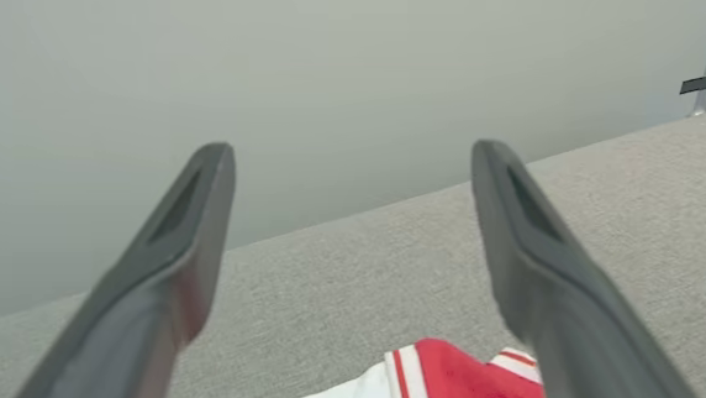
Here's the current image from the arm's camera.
| farther item, pixel (362, 76) vs pixel (272, 254) | Pixel (362, 76) |
| deeper of pixel (21, 27) and pixel (589, 156) | Pixel (589, 156) |
| distance camera to pixel (430, 317) | 359 mm |
